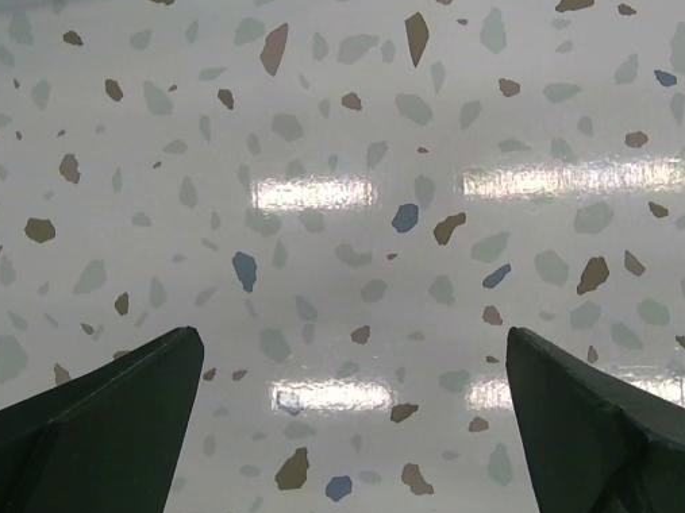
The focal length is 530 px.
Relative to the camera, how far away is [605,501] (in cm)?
8.3

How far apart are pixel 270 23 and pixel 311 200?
9.6 centimetres

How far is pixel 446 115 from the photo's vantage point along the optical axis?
0.260 m

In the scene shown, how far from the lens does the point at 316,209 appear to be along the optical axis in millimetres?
275

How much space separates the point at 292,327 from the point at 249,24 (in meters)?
0.161

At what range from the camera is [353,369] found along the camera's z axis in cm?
27.3

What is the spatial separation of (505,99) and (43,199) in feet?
0.846

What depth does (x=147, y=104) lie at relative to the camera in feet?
0.959

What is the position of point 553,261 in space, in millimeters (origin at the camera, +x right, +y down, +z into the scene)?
(103, 2, 251)

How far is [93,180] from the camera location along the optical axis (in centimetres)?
30.0

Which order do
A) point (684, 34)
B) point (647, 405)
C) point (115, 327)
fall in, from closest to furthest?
point (647, 405)
point (684, 34)
point (115, 327)

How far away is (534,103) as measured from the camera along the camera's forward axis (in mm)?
251

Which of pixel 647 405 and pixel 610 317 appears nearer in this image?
pixel 647 405

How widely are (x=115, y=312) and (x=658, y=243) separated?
28.5 cm

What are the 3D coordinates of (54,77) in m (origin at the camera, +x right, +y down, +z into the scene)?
(-0.161, -0.100, 0.303)

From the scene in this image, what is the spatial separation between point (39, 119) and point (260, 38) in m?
0.135

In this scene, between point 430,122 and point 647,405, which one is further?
point 430,122

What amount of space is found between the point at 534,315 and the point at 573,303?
0.020m

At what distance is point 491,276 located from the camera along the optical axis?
0.257 m

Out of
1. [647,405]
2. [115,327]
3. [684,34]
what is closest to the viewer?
[647,405]

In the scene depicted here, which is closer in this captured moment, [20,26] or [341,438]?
[341,438]

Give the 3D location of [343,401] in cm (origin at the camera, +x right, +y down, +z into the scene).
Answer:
(0.1, 7.5, 27.4)

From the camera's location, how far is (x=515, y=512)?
258 mm
